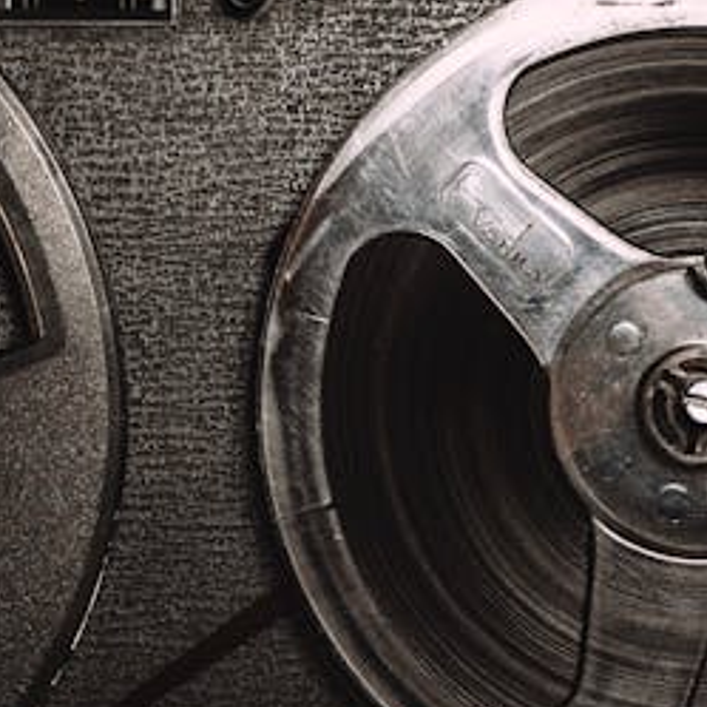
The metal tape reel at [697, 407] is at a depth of 42 cm.
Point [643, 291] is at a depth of 43 cm.
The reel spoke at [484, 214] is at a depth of 42 cm.
